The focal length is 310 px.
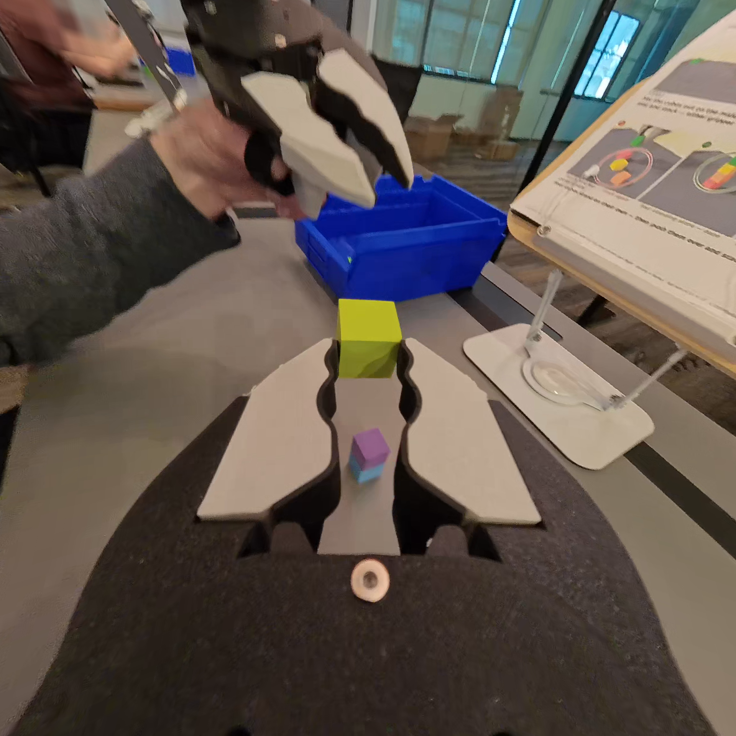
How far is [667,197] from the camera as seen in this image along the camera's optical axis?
0.299 metres

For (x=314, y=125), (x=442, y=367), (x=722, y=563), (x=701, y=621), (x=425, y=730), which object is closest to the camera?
(x=425, y=730)

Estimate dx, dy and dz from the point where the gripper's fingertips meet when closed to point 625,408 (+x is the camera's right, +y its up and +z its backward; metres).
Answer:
(0.345, -0.064, -0.270)

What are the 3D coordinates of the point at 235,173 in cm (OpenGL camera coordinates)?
(-9.8, 14.4, -22.8)

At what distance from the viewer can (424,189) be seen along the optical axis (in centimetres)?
61.4

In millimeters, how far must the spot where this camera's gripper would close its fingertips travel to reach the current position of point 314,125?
122

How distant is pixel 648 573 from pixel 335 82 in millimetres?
451

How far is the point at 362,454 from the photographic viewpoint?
0.269m

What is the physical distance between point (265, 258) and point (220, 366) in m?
0.268

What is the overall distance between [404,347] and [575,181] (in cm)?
38.1

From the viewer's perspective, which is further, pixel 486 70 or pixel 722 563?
pixel 486 70

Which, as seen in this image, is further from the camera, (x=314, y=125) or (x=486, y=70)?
(x=486, y=70)

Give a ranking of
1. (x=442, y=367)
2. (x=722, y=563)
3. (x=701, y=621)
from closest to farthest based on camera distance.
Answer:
1. (x=442, y=367)
2. (x=701, y=621)
3. (x=722, y=563)

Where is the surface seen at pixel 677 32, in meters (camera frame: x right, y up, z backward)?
(4.302, 4.664, -4.292)

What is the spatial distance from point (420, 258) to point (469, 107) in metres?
5.931

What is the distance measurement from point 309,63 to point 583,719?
27.5cm

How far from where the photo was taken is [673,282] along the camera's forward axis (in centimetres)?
27.4

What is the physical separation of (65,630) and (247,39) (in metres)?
0.379

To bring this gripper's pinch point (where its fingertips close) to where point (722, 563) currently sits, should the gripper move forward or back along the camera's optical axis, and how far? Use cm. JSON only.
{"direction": "forward", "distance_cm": 15.0}

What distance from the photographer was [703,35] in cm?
33.1

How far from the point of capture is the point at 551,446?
36.1cm

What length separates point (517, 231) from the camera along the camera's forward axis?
1.231 feet

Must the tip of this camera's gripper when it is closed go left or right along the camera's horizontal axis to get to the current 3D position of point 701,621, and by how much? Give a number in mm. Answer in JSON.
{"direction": "right", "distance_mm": 278}

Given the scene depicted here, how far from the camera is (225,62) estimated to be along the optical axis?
0.546 feet

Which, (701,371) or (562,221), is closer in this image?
(562,221)

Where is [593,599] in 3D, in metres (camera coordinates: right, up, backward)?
(0.037, -0.038, -0.051)

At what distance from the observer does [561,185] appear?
35.9 cm
